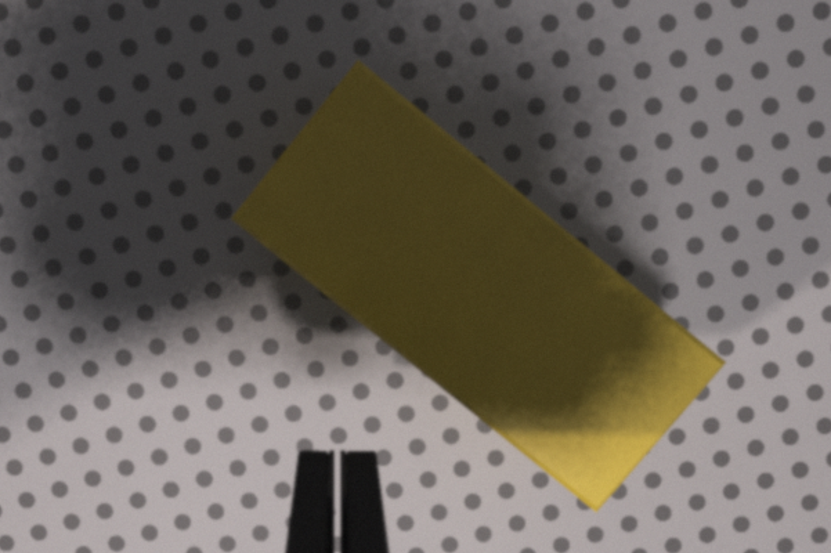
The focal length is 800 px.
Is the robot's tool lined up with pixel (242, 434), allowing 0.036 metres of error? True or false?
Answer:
true
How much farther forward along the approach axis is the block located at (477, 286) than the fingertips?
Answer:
2.5 centimetres
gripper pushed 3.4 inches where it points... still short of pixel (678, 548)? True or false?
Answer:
false
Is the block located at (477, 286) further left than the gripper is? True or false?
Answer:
false
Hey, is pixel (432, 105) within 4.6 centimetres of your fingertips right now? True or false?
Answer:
false
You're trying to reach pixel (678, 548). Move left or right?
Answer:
right
